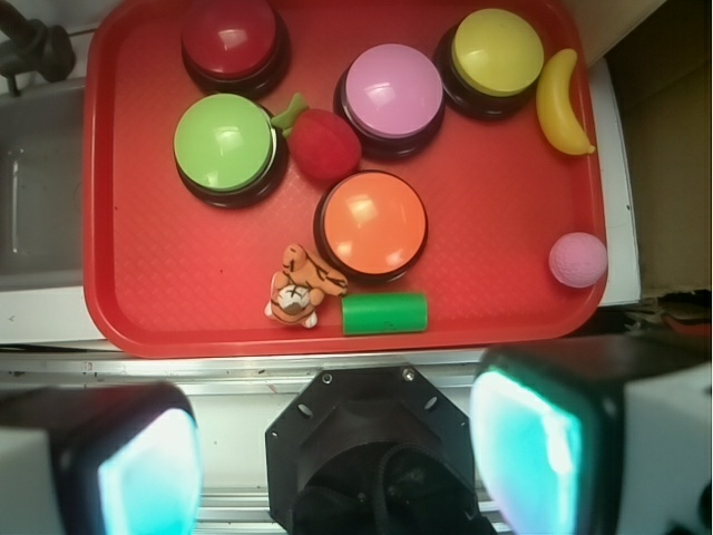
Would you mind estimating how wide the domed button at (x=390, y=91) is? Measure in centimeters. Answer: 7.6
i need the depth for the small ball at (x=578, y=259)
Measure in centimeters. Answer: 26.6
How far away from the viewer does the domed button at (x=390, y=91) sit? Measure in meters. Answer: 0.269
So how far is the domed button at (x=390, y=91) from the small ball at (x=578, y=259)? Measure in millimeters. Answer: 188
